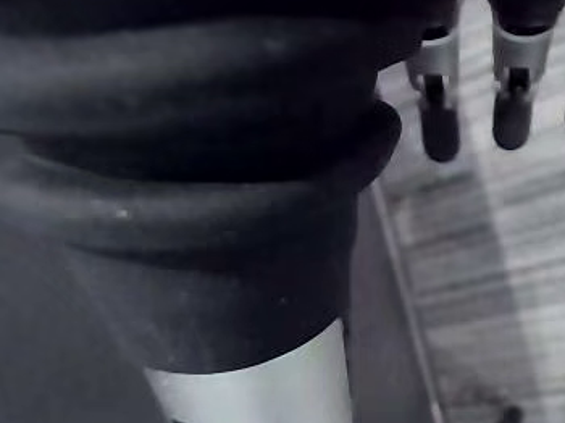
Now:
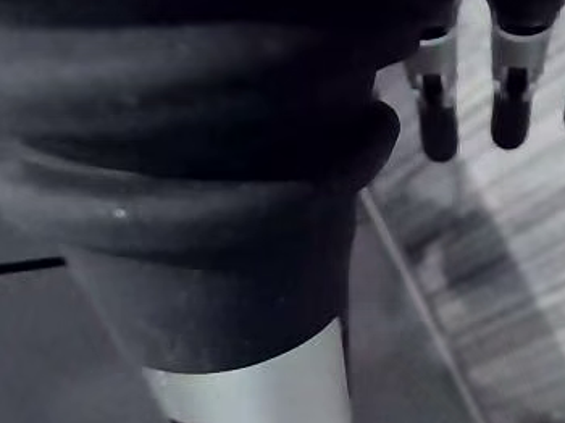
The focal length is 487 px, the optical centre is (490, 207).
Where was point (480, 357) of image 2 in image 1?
[441, 320]
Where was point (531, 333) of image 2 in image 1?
[497, 307]
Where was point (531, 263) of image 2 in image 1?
[512, 239]
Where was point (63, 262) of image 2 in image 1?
hidden
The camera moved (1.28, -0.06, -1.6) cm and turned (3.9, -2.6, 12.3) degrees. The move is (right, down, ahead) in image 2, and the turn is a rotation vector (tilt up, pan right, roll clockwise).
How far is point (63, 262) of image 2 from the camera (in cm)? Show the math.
Same point in image 1: hidden, so can't triangulate
Depth ≈ 21.9 cm
